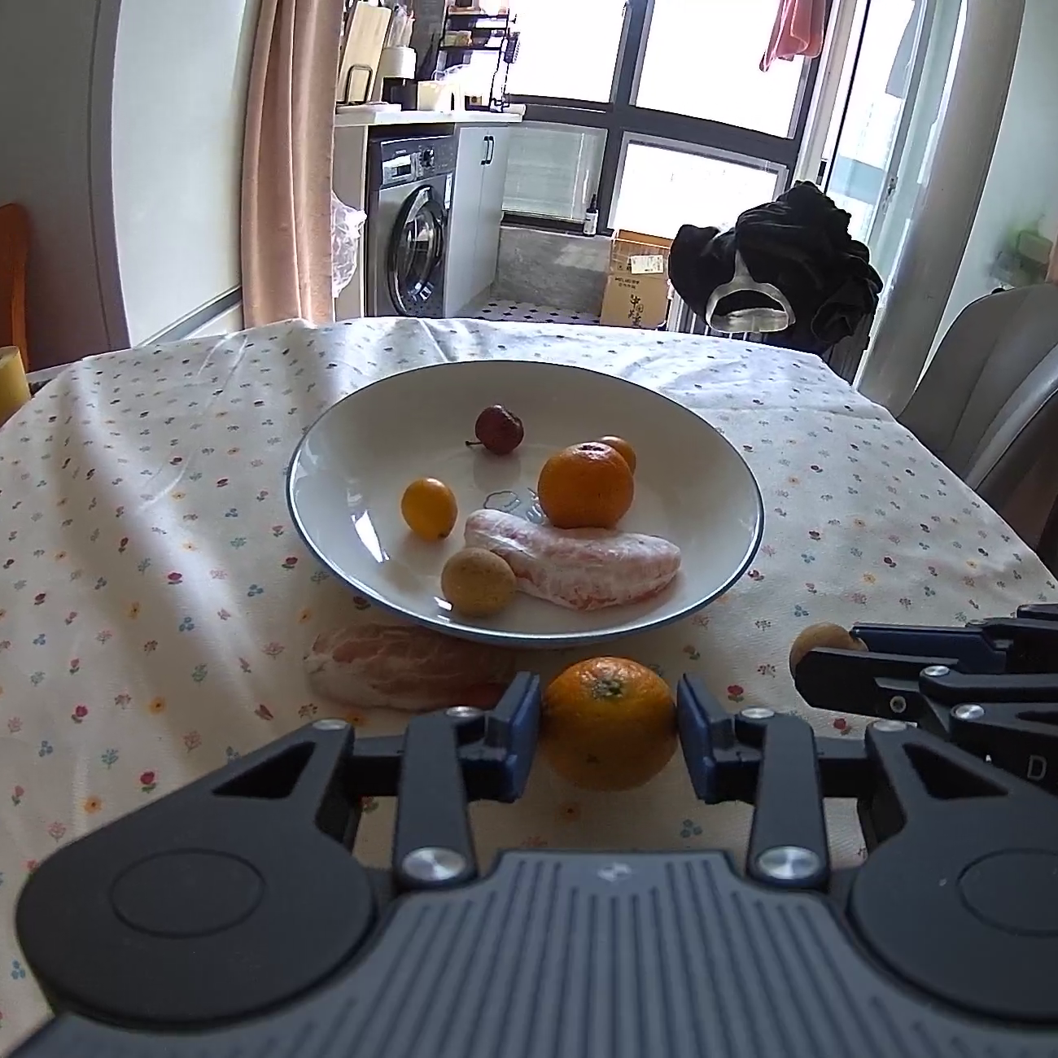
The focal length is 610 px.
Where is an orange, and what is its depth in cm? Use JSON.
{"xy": [607, 723], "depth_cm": 13.0}
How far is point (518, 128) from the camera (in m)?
2.25
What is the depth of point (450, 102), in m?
1.51
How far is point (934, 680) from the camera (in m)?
0.14
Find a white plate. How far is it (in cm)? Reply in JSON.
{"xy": [338, 455], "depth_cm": 25.4}
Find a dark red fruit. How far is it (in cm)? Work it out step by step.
Pixel: (499, 428)
Endpoints: (475, 420), (522, 440)
Size in pixels = sqrt((522 - 475)^2 + (440 - 420)^2) = 51 px
Actual size ≈ 2.7 cm
Distance = focal length * actual size / size in pixels = 610 * 2.7 / 51 = 32.3 cm
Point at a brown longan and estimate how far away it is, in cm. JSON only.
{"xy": [819, 640], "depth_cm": 18.3}
